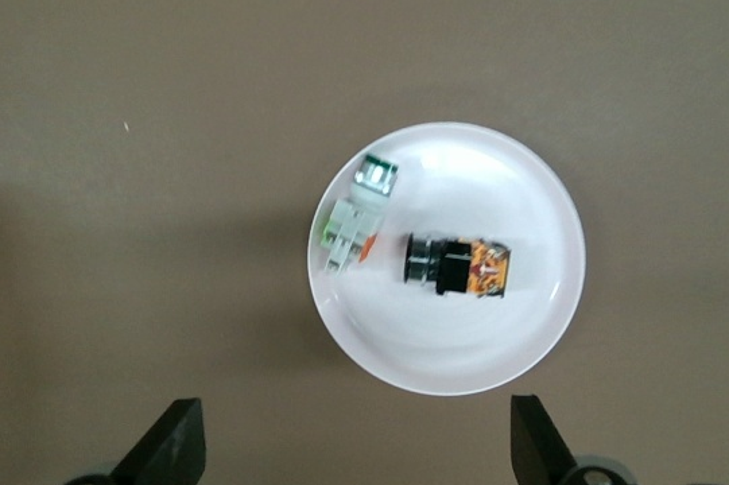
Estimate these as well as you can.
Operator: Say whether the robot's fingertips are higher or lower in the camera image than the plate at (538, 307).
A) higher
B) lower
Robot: B)
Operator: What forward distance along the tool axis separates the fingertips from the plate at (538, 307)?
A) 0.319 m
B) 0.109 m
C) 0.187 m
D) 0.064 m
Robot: C)
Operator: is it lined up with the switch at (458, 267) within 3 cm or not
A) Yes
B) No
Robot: B)
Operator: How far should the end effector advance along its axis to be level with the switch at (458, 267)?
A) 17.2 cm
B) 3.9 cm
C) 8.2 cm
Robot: A)
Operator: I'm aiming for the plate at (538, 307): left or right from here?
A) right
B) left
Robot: A)
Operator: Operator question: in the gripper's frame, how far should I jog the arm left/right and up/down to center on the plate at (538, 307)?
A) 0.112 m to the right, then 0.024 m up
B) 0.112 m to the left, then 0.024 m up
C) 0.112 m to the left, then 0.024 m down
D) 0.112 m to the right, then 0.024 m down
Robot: D)
